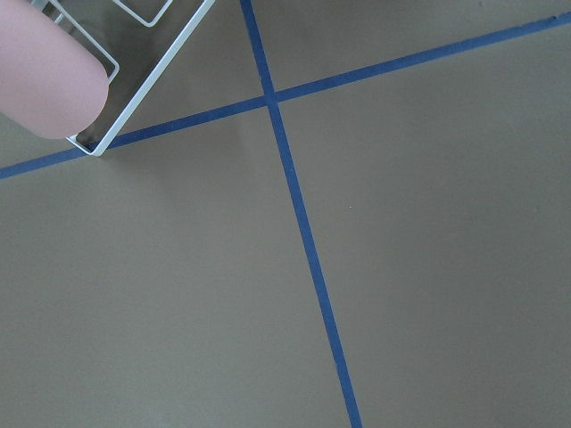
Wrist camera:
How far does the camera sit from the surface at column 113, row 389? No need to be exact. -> Its depth is about 39 cm.
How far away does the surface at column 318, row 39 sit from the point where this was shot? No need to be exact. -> The depth is 38 cm.
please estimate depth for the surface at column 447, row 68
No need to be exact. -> Roughly 37 cm from the viewpoint.
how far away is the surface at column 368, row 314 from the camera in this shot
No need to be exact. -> The depth is 38 cm.
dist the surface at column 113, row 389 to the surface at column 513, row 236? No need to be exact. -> ~40 cm
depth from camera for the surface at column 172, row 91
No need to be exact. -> 39 cm or so.
